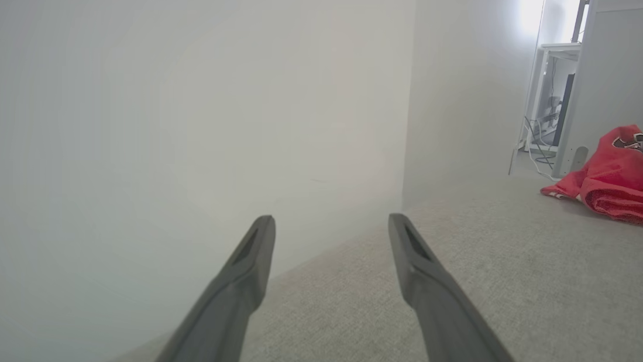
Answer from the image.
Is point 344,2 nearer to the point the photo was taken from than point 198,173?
No.
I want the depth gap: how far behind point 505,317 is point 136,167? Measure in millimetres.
About 127 millimetres.
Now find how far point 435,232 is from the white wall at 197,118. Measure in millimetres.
About 287 millimetres.
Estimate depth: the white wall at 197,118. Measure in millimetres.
About 325 millimetres.
